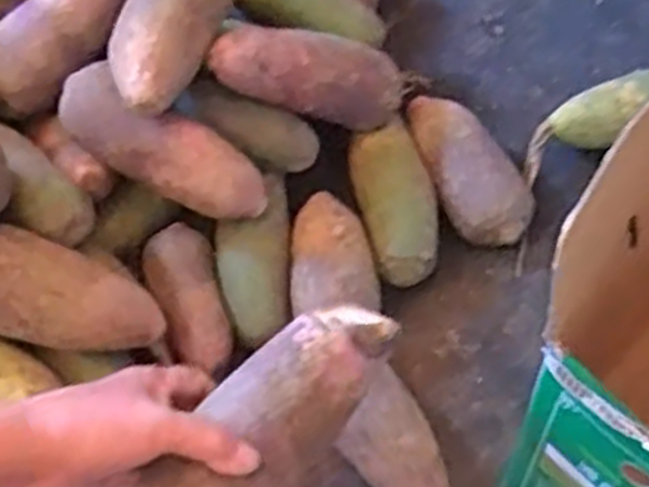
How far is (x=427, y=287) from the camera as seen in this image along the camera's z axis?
0.789 m

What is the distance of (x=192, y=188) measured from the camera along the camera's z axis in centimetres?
72.5

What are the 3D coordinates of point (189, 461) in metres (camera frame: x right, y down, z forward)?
(-0.065, 0.104, 0.462)

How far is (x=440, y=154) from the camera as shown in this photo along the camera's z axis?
0.799 meters

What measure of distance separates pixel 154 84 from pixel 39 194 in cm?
11.1

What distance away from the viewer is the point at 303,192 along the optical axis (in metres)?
0.800

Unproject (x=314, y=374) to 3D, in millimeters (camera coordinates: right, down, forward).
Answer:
(-5, 66, 483)

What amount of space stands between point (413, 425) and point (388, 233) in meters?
0.158

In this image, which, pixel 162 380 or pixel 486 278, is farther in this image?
pixel 486 278

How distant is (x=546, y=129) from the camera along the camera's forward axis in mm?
811

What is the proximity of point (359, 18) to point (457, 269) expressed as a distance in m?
0.242

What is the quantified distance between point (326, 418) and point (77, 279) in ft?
0.842

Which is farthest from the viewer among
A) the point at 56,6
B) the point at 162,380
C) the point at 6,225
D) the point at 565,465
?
the point at 56,6

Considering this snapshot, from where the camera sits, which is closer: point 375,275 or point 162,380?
point 162,380

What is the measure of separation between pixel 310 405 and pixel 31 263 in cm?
26.8

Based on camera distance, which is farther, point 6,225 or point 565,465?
point 6,225

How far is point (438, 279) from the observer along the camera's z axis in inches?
30.98

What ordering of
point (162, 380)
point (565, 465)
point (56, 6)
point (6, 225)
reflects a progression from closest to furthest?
point (162, 380) < point (565, 465) < point (6, 225) < point (56, 6)

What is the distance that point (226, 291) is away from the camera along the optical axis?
0.729 m

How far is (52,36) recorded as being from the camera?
0.727 m

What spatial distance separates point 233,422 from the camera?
48.2cm

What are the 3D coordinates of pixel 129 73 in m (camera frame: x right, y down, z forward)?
(-0.134, -0.117, 0.658)

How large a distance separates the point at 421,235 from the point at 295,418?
0.302 metres
